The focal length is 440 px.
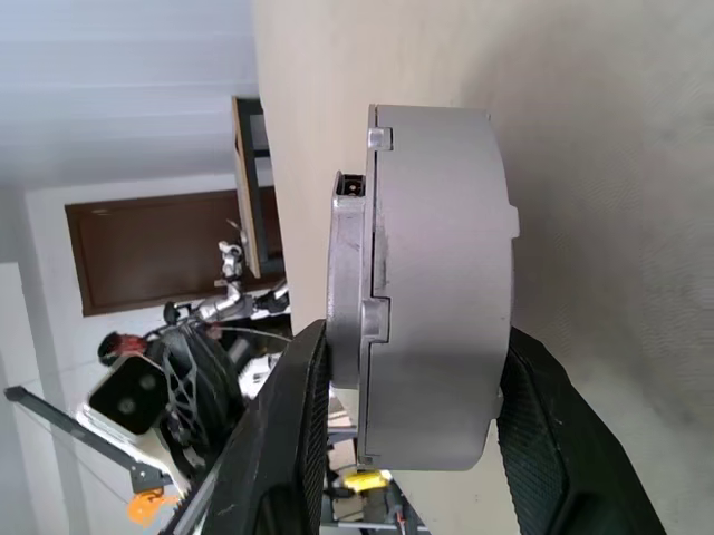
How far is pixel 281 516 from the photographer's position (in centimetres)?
6.1

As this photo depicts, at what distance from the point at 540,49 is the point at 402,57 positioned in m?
0.096

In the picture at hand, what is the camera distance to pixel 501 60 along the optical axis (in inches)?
5.11

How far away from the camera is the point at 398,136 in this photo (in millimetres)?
87

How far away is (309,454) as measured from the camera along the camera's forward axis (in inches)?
2.61

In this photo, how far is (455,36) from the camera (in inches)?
6.02

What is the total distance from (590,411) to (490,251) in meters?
0.030

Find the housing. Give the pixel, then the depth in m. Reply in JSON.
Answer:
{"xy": [441, 279], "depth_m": 0.073}

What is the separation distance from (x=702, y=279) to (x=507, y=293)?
0.138 feet

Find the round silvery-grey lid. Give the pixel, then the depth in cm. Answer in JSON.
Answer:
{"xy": [347, 301], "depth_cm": 8.6}

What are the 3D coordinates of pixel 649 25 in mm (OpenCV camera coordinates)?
(58, -47, 85)

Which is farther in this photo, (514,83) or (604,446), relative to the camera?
(514,83)

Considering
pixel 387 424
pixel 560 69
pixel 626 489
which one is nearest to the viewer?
pixel 626 489

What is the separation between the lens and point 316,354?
0.266 feet

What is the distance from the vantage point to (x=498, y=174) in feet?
0.259

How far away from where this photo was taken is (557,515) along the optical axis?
0.205 feet

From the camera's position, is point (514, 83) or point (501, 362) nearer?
point (501, 362)

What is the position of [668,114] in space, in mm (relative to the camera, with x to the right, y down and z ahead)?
(61, -29, 83)
